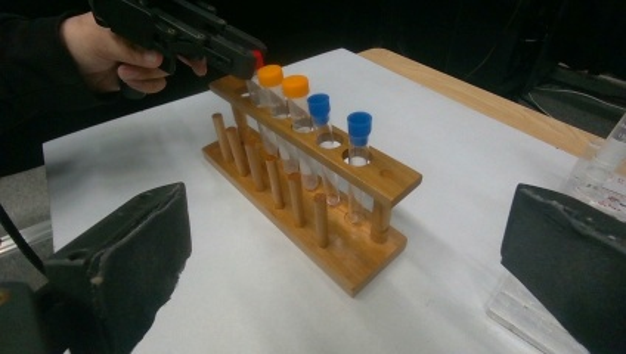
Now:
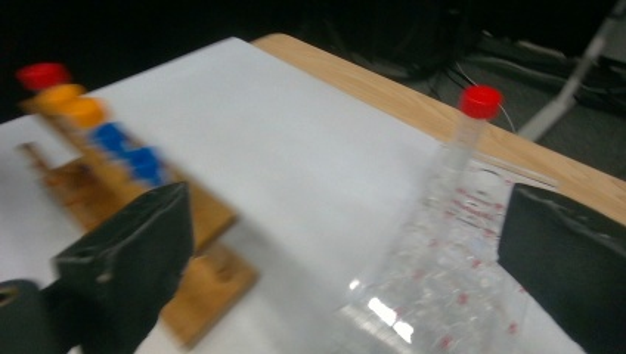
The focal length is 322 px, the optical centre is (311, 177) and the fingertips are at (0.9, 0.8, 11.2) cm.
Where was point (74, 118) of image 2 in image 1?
[281, 90]
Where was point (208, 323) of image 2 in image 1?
[370, 275]
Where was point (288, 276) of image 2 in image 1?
[430, 248]
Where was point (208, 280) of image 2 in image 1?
[368, 240]
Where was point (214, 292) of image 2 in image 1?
[375, 250]
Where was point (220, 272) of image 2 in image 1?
[381, 233]
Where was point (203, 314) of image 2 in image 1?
[369, 266]
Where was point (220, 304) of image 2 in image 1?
[380, 261]
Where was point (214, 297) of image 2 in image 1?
[375, 254]
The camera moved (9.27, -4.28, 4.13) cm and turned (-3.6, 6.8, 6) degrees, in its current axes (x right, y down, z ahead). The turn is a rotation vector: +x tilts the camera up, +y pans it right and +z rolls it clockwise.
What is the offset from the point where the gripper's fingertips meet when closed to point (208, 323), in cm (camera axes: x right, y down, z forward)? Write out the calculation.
Same point in image 1: (370, 275)
Lens distortion: small
With the camera's turn undone = (370, 275) rotated by (3.6, -6.8, -6) degrees = (339, 247)
Parallax in x = 339 − 208 = 131 px
Pixels from centre = 339 − 311 = 28 px
Depth = (focal length × move right − pixels from centre × move ahead) / parallax = (322 × 9.27 − 28 × 4.13) / 131 = (2984.94 − 115.64) / 131 = 2869.3 / 131 = 21.9 cm
Right of the camera = (x − centre x) × depth / focal length = (208 − 311) × 21.9 / 322 = -7.0 cm
Down from the camera = (y − centre y) × depth / focal length = (323 − 177) × 21.9 / 322 = 9.9 cm
Offset = (right, down, depth) − fingertips = (-7.0, 9.9, 21.9) − (0.9, 0.8, 11.2) = (-7.9, 9.1, 10.7) cm
If I closed now, would that point be between the fingertips? no
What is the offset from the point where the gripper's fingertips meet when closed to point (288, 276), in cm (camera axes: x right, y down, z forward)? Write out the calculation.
Same point in image 1: (430, 248)
Lens distortion: small
With the camera's turn undone = (430, 248) rotated by (3.6, -6.8, -6) degrees = (393, 215)
Parallax in x = 393 − 288 = 105 px
Pixels from centre = 393 − 311 = 82 px
Depth = (focal length × move right − pixels from centre × move ahead) / parallax = (322 × 9.27 − 82 × 4.13) / 105 = (2984.94 − 338.66) / 105 = 2646.28 / 105 = 25.2 cm
Right of the camera = (x − centre x) × depth / focal length = (288 − 311) × 25.2 / 322 = -1.8 cm
Down from the camera = (y − centre y) × depth / focal length = (276 − 177) × 25.2 / 322 = 7.7 cm
Offset = (right, down, depth) − fingertips = (-1.8, 7.7, 25.2) − (0.9, 0.8, 11.2) = (-2.7, 6.9, 14.0) cm
If I closed now, would that point be between the fingertips? no
